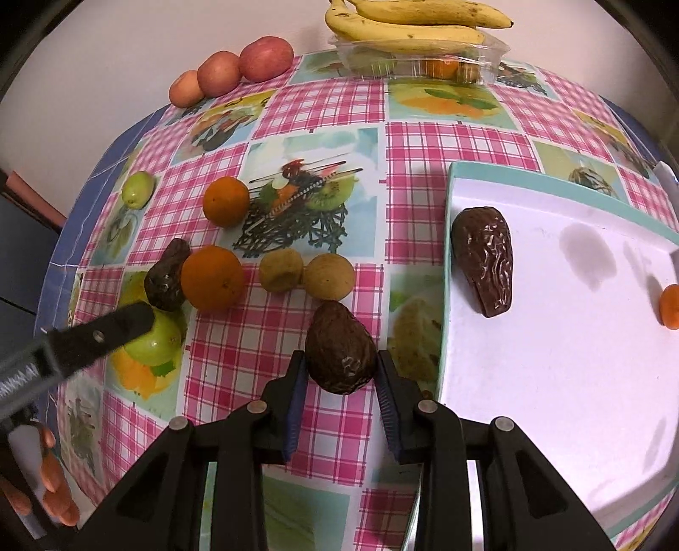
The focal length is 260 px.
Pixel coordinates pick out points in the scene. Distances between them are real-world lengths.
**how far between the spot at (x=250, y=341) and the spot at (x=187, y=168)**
It comes to 213 mm.

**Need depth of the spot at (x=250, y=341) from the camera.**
It's roughly 149 mm from the lens.

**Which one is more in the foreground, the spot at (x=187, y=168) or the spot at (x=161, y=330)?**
The spot at (x=161, y=330), it seems.

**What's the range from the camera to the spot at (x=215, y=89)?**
272 mm or so.

